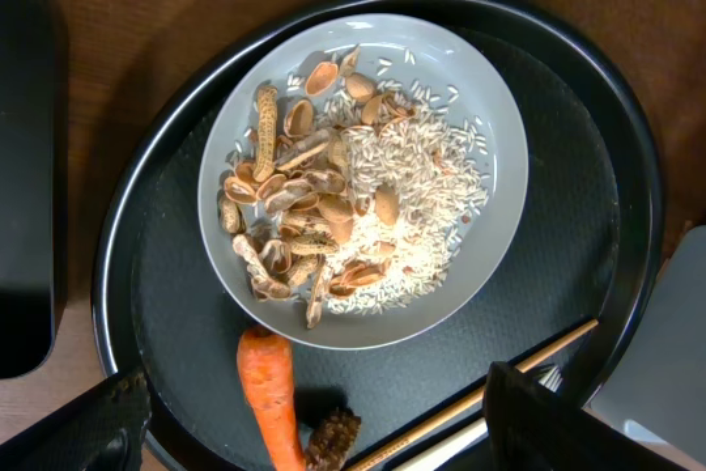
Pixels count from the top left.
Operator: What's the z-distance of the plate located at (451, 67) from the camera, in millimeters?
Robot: 224 millimeters.
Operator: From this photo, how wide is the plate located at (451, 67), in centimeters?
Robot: 18.3 centimeters.
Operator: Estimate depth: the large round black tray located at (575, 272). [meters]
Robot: 0.301 meters.
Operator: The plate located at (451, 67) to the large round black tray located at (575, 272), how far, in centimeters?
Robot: 17.9 centimeters.
